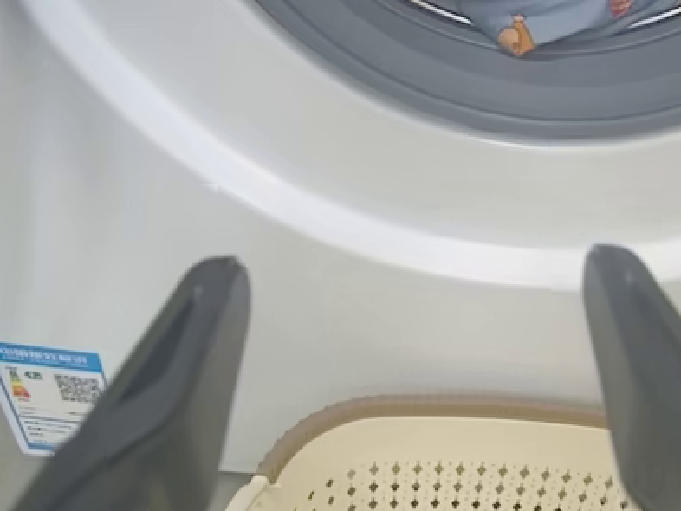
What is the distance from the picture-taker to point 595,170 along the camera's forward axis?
1.253ft

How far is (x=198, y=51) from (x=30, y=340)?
219mm

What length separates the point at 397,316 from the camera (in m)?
0.439

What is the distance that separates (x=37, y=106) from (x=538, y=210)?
0.750ft

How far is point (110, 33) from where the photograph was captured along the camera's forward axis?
35.6cm

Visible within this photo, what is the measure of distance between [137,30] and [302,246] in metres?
0.125

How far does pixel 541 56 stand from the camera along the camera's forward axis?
389 mm

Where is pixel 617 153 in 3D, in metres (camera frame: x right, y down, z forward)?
(0.126, -0.045, 0.374)

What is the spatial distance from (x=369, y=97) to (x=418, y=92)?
22 millimetres

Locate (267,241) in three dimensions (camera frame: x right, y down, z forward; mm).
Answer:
(-33, -7, 412)

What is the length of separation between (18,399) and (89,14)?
0.913 feet

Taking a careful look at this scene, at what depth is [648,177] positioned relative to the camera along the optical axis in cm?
38.0

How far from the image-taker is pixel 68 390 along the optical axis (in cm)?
52.8

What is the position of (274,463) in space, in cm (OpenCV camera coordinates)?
(-3.1, 10.1, 44.5)

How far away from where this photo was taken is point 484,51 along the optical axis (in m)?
0.386

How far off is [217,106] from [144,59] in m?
0.037

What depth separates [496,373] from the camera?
46.2 cm

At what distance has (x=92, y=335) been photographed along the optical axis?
0.487 metres
